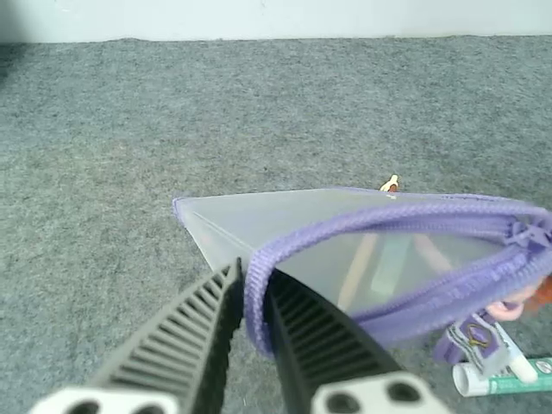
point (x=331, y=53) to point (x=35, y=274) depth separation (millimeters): 187
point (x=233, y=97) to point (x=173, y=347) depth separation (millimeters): 322
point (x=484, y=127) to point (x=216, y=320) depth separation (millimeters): 304
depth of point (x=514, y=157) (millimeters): 382
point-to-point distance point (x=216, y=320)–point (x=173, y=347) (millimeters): 13
